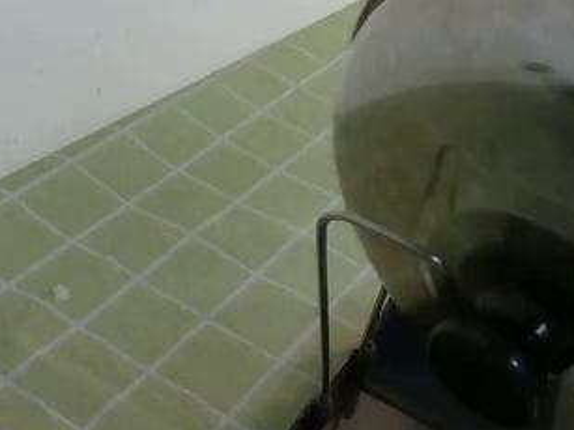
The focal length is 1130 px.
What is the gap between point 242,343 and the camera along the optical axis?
1.734 ft

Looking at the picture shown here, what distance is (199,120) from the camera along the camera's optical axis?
2.282 feet

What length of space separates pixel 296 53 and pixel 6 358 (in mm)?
393

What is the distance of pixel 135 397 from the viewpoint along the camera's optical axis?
1.580ft

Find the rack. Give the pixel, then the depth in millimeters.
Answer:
(324, 318), 556 millimeters

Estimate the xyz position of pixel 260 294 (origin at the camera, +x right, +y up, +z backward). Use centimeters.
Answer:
(-1.3, -4.0, -56.5)

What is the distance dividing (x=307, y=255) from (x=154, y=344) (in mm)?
122

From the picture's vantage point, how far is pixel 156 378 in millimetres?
493

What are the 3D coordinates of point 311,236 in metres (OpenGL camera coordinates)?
(0.013, -0.012, -0.619)

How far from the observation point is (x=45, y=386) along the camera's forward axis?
0.476 metres

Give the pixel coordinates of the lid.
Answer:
(545, 129)

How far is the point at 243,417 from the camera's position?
48.9 centimetres

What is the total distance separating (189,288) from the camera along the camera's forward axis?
55.2cm

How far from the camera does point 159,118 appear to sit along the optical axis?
68.6 centimetres

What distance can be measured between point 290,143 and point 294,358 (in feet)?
0.665
